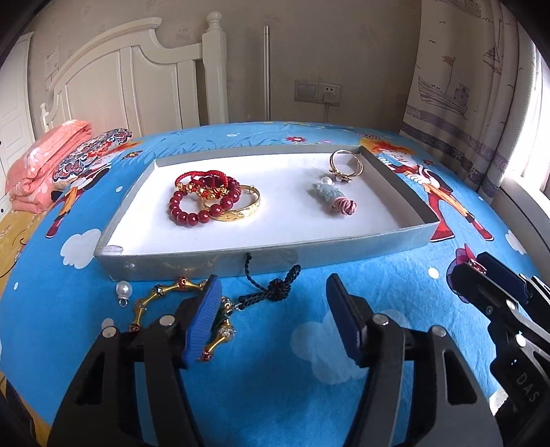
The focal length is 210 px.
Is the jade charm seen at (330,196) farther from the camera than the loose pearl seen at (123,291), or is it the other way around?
jade charm

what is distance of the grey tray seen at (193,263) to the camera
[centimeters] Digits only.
13.2

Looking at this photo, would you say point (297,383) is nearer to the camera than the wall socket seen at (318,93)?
yes

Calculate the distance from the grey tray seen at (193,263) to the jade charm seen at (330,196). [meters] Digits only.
0.143

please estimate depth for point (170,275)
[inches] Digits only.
5.5

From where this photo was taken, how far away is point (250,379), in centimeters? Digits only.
9.6

